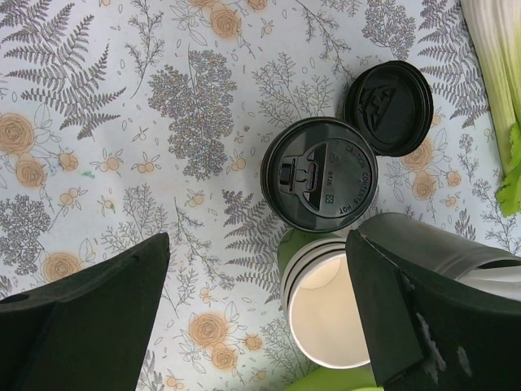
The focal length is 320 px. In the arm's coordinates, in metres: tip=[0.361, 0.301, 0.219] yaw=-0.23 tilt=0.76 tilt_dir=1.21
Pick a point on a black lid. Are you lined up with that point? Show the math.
Black lid: pixel (319, 171)
Spot straight below the gripper: (237, 194)
Gap right in the picture: about 0.055 m
Gap up in the picture: about 0.029 m
Picture right, in the arm's axes = (cos(yaw), sin(yaw)) = (cos(-0.23), sin(-0.23)) = (0.974, -0.228)
Picture up, in the arm's axes = (-sin(yaw), cos(yaw)) = (0.228, 0.974)
Move = gap right * picture right + gap up * picture up = 0.055 * (0.974, -0.228) + 0.029 * (0.228, 0.974) = (0.060, 0.016) m
New position = tip + move = (0.361, 0.301) + (0.060, 0.016) = (0.421, 0.317) m
Length of the move = sqrt(0.060^2 + 0.016^2) = 0.062 m
Lined up (within 0.02 m)? 0.062 >= 0.02, so no
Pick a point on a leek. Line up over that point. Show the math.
Leek: pixel (492, 19)
Spot straight below the gripper: (237, 194)
Gap right in the picture: about 0.257 m
Gap up in the picture: about 0.180 m
Picture right, in the arm's axes = (cos(yaw), sin(yaw)) = (cos(-0.23), sin(-0.23)) = (0.974, -0.228)
Picture up, in the arm's axes = (-sin(yaw), cos(yaw)) = (0.228, 0.974)
Move = gap right * picture right + gap up * picture up = 0.257 * (0.974, -0.228) + 0.180 * (0.228, 0.974) = (0.291, 0.117) m
New position = tip + move = (0.361, 0.301) + (0.291, 0.117) = (0.652, 0.418) m
Length of the move = sqrt(0.291^2 + 0.117^2) = 0.314 m
Lined up to begin with (within 0.02 m)? 0.314 >= 0.02, so no
